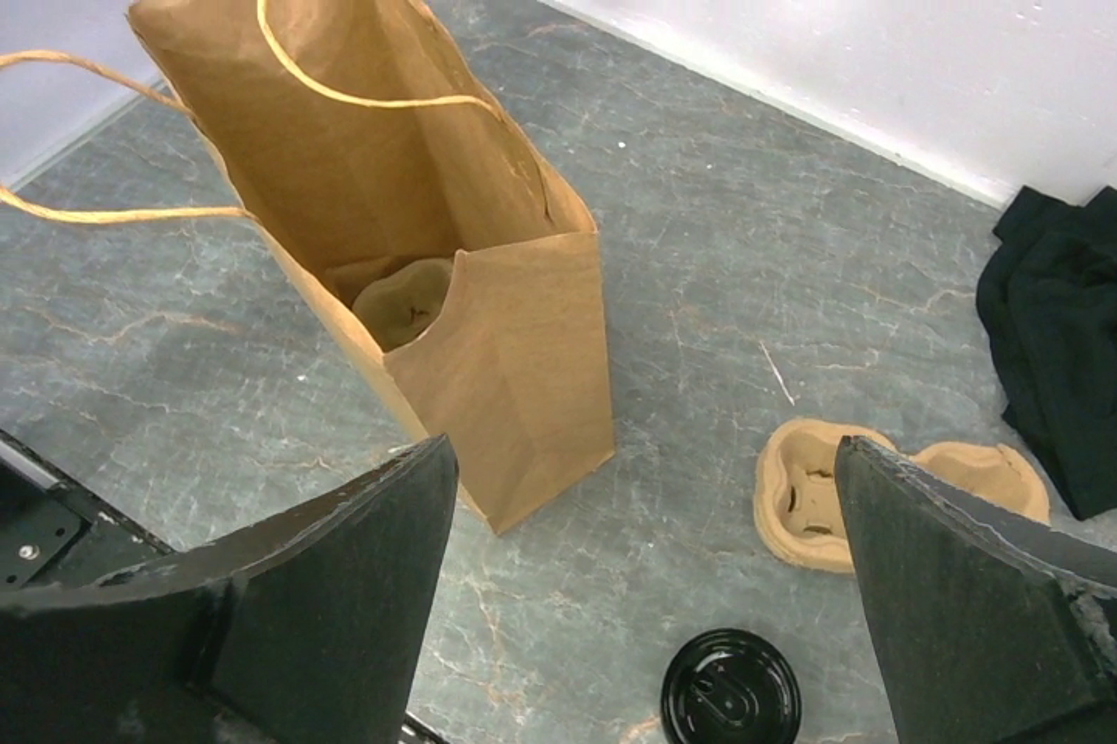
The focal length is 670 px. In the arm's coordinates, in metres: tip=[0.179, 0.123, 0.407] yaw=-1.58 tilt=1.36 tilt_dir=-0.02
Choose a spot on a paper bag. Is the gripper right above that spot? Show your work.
Paper bag: at (387, 182)
Spot straight below the gripper: (620, 639)
Gap right in the image ≈ -0.187 m
Gap up in the image ≈ 0.312 m
Image right, in the arm's axes = (cos(yaw), sin(yaw)) = (cos(-1.58), sin(-1.58)) = (-0.009, -1.000)
Image up, in the arm's axes = (-sin(yaw), cos(yaw)) = (1.000, -0.009)
Move = gap right × image right + gap up × image up = -0.187 × (-0.009, -1.000) + 0.312 × (1.000, -0.009) = (0.314, 0.184) m
New position = tip + move = (0.179, 0.123) + (0.314, 0.184) = (0.493, 0.307) m
Length of the move = √(0.314² + 0.184²) = 0.364 m
Lined up (within 0.02 m)? 0.364 ≥ 0.02, so no
